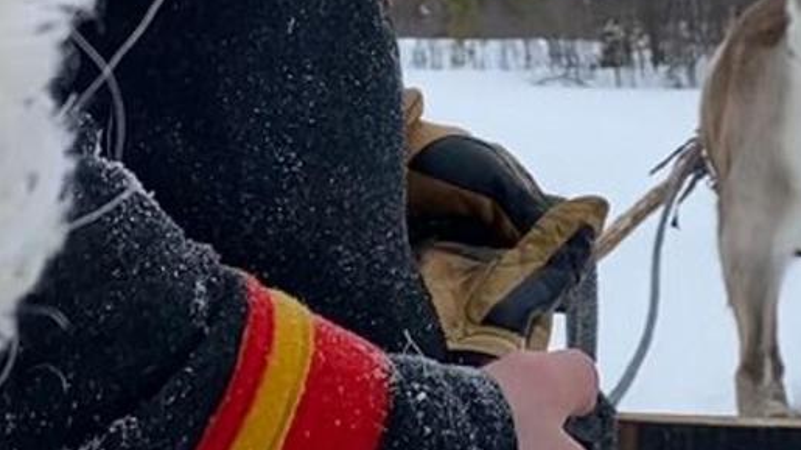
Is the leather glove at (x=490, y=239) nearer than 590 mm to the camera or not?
no

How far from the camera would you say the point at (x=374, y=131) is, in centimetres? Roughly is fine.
about 117 cm

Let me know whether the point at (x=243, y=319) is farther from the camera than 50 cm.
yes

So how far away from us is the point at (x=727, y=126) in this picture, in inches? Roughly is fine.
about 175 in

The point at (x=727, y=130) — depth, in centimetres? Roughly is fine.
about 446 cm

